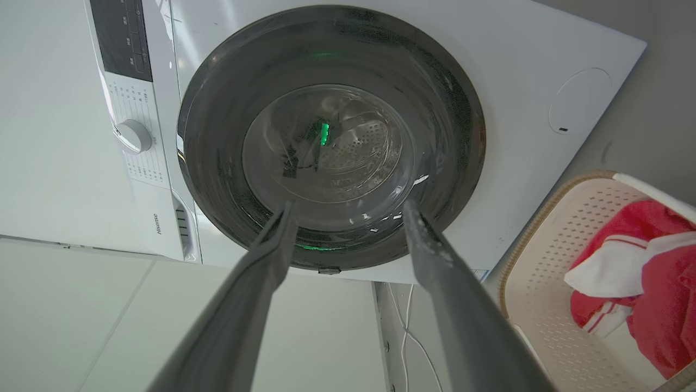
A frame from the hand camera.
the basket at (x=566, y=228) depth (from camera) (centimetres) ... 44.5
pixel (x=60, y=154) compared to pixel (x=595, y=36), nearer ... pixel (x=595, y=36)
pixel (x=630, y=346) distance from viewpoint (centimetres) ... 38.8
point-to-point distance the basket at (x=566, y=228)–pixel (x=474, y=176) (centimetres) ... 17.7
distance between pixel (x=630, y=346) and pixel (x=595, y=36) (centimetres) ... 49.4
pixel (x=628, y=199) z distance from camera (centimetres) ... 39.1
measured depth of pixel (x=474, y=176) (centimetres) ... 47.1
